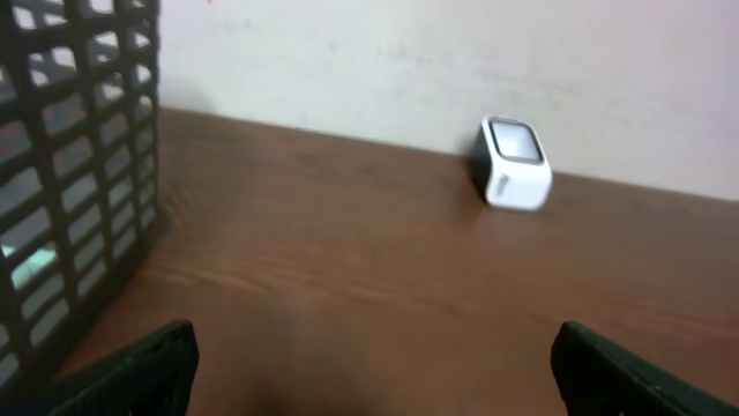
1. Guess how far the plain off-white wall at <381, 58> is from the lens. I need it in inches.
22.1 in.
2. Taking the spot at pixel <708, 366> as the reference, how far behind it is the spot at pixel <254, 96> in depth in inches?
9.3 in.
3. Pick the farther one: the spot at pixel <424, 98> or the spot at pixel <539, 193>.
The spot at pixel <424, 98>.
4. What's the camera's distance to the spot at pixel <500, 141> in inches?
20.7 in.
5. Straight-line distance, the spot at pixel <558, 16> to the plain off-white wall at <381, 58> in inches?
10.2 in.
